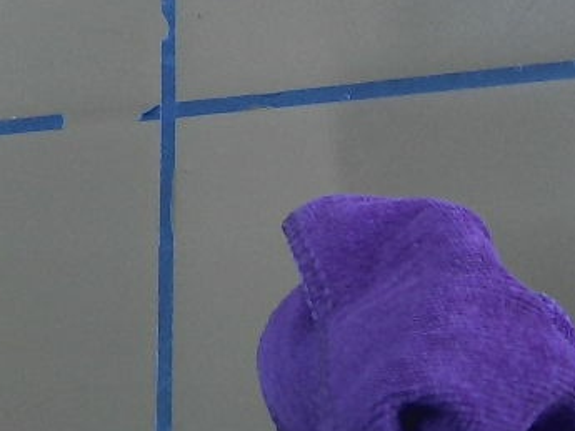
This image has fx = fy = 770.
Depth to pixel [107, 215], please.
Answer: Roughly 19.1 in.
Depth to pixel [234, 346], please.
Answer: Roughly 17.8 in.
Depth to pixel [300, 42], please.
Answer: Roughly 17.9 in.
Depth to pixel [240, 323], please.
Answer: Roughly 17.8 in.
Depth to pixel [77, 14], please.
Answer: Roughly 19.9 in.
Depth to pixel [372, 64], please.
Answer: Roughly 17.2 in.
